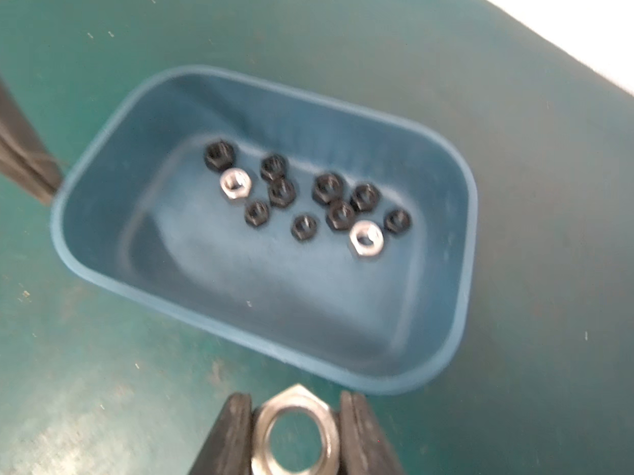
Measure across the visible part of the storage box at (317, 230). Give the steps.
Physical span: about 25.4 cm
Edge pixels: (91, 142), (469, 289)
Span in the image = sqrt((469 - 91)^2 + (289 - 142)^2) = 406 px
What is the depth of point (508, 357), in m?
0.239
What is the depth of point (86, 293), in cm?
25.3
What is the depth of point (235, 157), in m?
0.305
